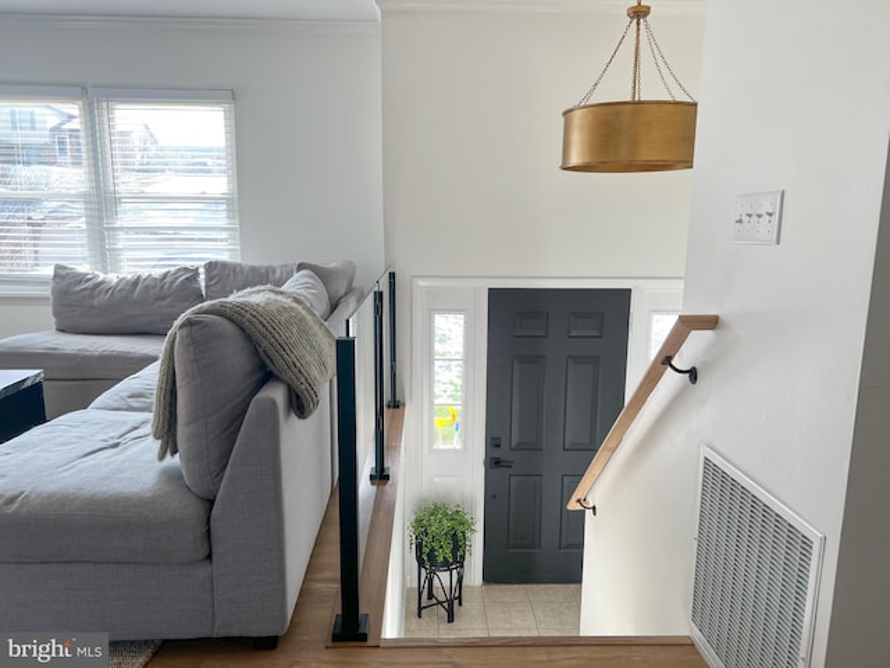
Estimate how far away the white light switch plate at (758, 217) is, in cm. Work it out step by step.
Edges: (758, 192), (758, 244)
Real span ≈ 12.4 cm
Span in the image = 244 - 192 = 52 px
Focal length ≈ 610 px
Distance from the camera = focal length × real span / span in the image = 610 × 12.4 / 52 = 145.5 cm
